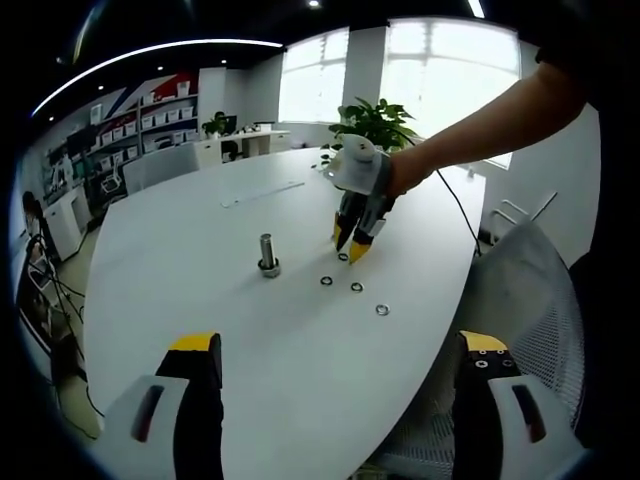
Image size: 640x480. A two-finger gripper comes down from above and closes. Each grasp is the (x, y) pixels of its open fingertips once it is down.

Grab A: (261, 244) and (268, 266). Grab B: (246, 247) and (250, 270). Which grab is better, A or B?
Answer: A

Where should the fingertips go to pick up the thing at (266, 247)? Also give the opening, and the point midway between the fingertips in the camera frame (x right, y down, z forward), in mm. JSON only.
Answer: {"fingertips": [[253, 257], [282, 252]], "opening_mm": 45, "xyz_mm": [-94, 15, 307]}

